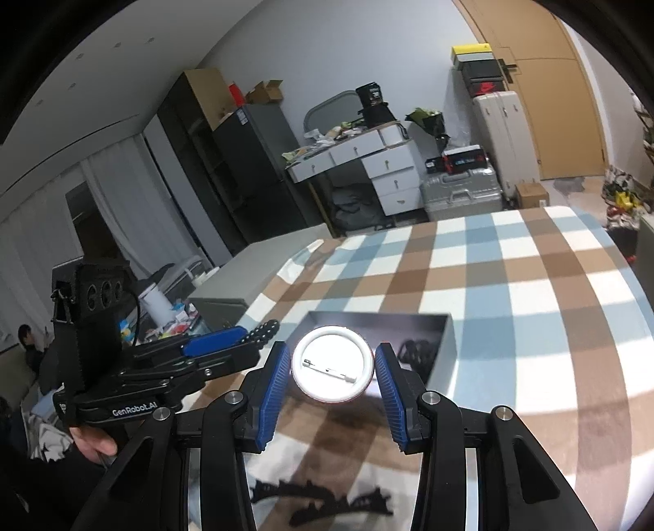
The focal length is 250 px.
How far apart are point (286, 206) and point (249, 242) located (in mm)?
799

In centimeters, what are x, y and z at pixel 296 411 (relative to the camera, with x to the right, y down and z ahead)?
(-4.4, 15.1, 26.8)

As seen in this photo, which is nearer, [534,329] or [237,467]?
[237,467]

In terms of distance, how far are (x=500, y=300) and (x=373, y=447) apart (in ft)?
0.751

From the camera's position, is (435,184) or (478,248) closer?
(478,248)

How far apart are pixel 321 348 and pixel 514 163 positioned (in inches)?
64.23

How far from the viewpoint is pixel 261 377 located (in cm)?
8.8

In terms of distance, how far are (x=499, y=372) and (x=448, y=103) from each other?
6.628 ft

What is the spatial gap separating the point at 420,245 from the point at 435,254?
57 mm

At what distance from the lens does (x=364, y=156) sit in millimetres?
1558

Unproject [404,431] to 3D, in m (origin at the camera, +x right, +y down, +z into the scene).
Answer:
(0.022, 0.045, 0.066)

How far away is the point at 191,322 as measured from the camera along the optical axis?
915 mm

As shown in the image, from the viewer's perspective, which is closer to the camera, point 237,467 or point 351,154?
point 237,467

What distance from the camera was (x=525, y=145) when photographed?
3.233ft

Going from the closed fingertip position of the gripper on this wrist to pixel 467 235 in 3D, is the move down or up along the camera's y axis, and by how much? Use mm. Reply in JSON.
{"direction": "up", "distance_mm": 128}

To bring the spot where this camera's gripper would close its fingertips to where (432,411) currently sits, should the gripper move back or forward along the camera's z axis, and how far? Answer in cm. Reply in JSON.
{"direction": "back", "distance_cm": 6.1}

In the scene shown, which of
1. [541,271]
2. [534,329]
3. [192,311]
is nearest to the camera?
[534,329]

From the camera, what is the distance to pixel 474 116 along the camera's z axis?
4.517 feet

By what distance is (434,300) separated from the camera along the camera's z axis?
0.329 m

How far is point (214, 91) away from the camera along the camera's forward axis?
182.2 cm

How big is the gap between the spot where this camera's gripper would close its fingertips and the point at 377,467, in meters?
0.138

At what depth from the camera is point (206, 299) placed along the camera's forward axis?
2.178 ft

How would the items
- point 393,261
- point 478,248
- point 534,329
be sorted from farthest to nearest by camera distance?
point 393,261
point 478,248
point 534,329

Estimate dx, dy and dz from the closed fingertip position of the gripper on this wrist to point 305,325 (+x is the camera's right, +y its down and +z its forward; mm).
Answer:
(-37, 16, 186)

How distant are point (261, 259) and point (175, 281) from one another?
1210mm

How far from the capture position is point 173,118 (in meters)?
1.948

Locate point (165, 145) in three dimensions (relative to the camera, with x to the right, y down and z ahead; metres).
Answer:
(-2.024, -1.666, 2.197)
